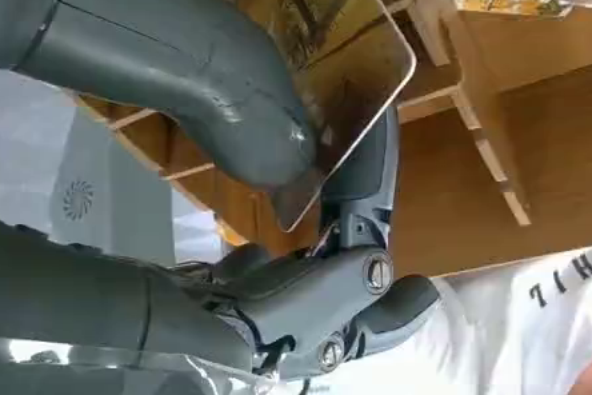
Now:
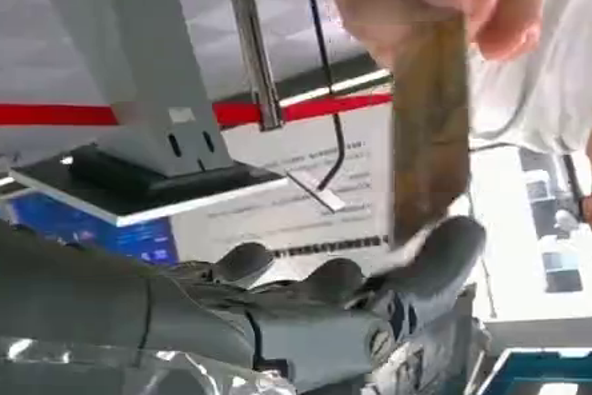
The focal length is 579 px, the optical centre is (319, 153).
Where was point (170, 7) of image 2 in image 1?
[163, 243]
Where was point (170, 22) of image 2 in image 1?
[161, 257]
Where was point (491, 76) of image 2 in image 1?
[461, 385]
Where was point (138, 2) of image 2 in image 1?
[134, 238]
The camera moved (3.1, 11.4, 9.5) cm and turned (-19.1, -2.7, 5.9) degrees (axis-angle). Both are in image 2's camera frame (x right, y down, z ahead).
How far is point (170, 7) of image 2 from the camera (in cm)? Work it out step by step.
Match in image 1: (163, 243)
Lens distortion: small
With the camera's turn undone = (163, 243) rotated by (19.1, 2.7, -5.9) degrees = (192, 63)
Parallax in y = 63 - 7 = 56 px
Pixels from centre = 63 - 153 = -90 px
Depth = (focal length * move down - pixels from centre * move ahead) / parallax = (579 * 11.4 - (-90) * 9.5) / 56 = (6600.6 - (-855)) / 56 = 7455.6 / 56 = 133.1 cm
